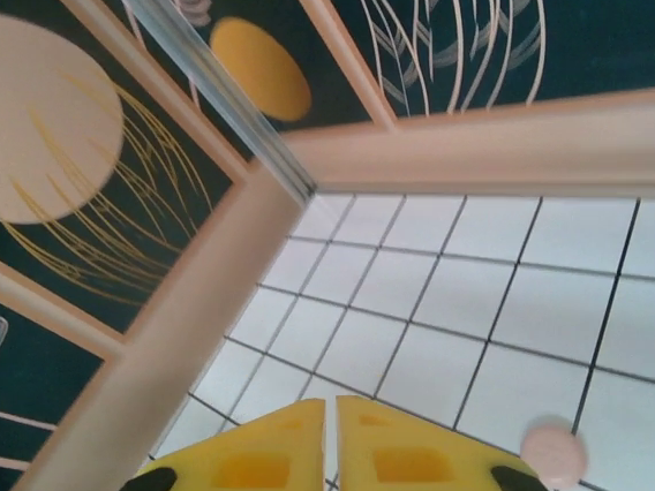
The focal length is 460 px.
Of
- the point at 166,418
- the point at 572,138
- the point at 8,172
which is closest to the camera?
the point at 572,138

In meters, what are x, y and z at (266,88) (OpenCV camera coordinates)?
(-0.095, -0.246, 0.713)

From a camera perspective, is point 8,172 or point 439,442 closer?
point 439,442

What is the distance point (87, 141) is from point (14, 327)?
0.870 feet

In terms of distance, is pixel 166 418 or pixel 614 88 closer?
pixel 614 88

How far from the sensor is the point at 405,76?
1.831 ft

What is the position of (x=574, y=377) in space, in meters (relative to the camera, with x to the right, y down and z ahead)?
(0.226, 0.121, 0.415)

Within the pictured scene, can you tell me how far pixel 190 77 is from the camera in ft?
2.348

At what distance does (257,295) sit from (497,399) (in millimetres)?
418

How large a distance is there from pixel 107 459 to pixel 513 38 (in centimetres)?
76.9

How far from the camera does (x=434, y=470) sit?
2.76 inches

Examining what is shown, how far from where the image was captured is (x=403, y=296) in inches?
22.79

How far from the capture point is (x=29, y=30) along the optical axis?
22.20 inches

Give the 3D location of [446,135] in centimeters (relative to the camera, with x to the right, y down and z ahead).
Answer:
(15.8, -14.5, 60.5)

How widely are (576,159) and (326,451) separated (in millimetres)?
439

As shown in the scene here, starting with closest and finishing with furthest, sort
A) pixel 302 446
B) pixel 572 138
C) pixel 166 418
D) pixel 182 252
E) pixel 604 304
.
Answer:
pixel 302 446, pixel 604 304, pixel 572 138, pixel 166 418, pixel 182 252

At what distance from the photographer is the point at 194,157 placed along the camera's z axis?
0.737 m

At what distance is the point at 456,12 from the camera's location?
457 mm

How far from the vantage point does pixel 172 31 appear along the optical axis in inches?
26.41

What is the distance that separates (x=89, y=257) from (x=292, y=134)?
37.7cm

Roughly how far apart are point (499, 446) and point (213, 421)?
385 millimetres

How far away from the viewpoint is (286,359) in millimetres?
624

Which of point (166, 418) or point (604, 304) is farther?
point (166, 418)
